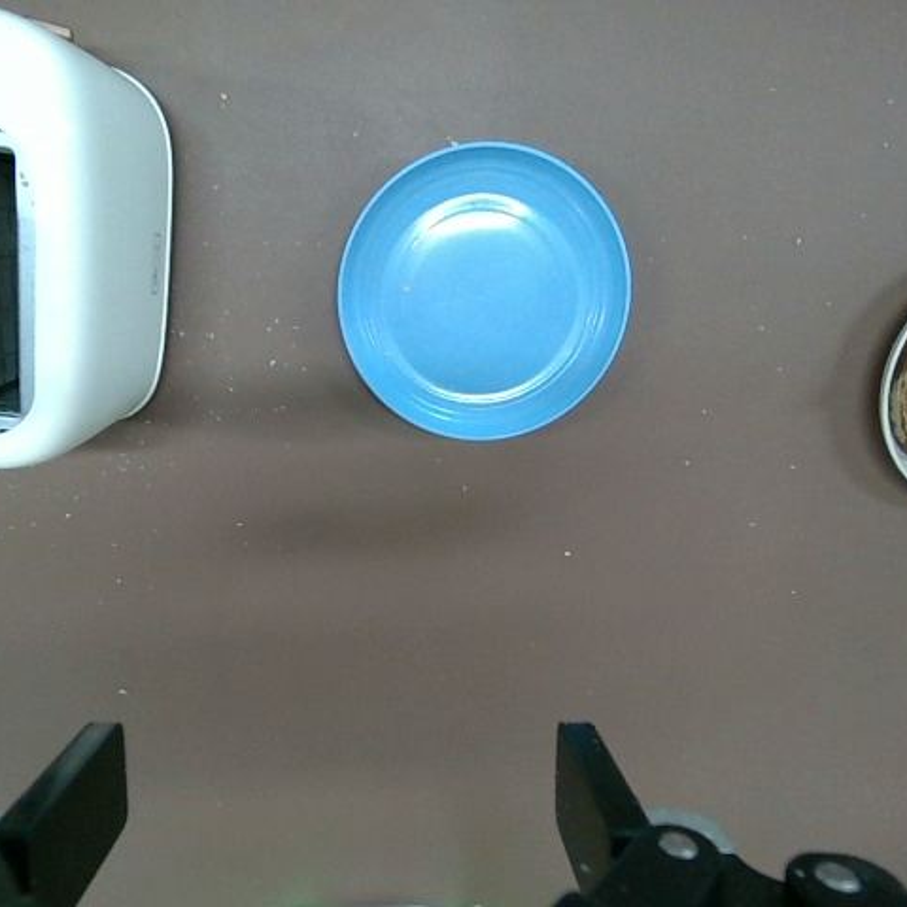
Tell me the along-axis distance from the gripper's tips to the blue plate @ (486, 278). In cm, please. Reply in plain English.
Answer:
Counting only the direction the gripper points, the blue plate @ (486, 278) is ahead of the jaw tips by 35.9 centimeters.
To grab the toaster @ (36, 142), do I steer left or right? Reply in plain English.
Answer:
Relative to my fingers, the toaster @ (36, 142) is on my left.
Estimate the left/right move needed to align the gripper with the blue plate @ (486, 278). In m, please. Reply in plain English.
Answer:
Lining my fingers up with the blue plate @ (486, 278) takes a sideways move of 0.077 meters to the right.
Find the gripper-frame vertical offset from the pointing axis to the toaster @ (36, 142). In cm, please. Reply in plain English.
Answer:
The gripper's vertical error to the toaster @ (36, 142), expressed in its own frame, is 19.5 centimeters up.
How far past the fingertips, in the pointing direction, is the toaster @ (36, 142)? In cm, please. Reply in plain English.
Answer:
Along the tool axis, the toaster @ (36, 142) sits beyond the tool tip by 19.0 centimeters.
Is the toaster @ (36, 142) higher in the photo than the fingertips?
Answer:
Yes.
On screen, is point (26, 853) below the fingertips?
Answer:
Yes.
